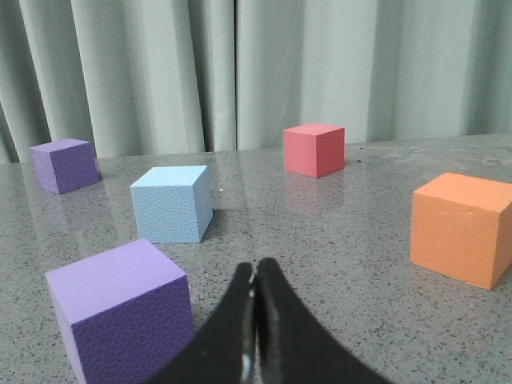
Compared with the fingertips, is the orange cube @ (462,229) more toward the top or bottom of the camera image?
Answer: top
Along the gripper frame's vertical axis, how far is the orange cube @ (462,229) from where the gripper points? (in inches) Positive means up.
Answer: -2.3
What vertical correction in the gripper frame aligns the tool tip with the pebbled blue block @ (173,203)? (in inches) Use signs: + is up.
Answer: -3.0
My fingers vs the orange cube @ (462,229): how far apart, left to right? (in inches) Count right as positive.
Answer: +5.7
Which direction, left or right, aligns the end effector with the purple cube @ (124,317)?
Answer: left
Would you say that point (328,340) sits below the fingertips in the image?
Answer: yes
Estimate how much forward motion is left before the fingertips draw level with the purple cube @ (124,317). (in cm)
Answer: 6.4
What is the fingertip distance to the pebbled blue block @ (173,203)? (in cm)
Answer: 26.5
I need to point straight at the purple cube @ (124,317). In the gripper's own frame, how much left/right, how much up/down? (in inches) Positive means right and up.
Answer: (-2.7, -2.4)
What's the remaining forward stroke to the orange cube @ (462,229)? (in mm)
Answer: 156
